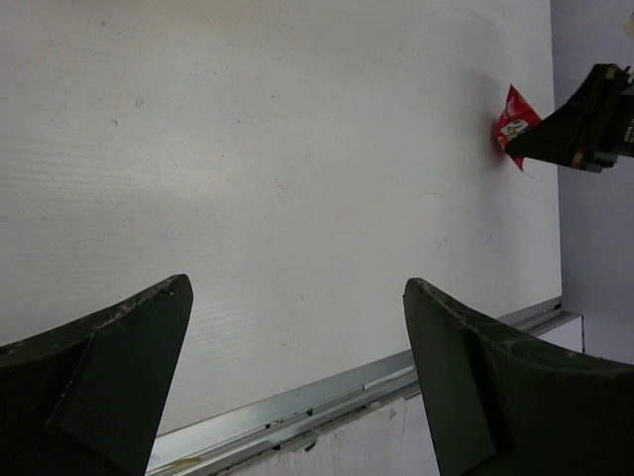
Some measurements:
Input: Is the spot at pixel column 157, row 251 farther from the camera than the spot at pixel column 446, row 75, or is it the other way around?
Output: spot at pixel column 446, row 75
Input: I'd like the distance from the camera to the spot at pixel column 33, row 76. Answer in centimeters.
Output: 19.9
Input: Which lies at a shorter distance from the camera: the spot at pixel column 596, row 293 or the spot at pixel column 355, row 311?
Output: spot at pixel column 355, row 311
Input: Is the distance from the camera to the spot at pixel column 359, row 256 greater than the distance to the spot at pixel column 475, row 227?
Output: No
Input: So how far is the spot at pixel column 359, row 256 from the spot at pixel column 596, row 293? Answer in centimeters.
Output: 54.0
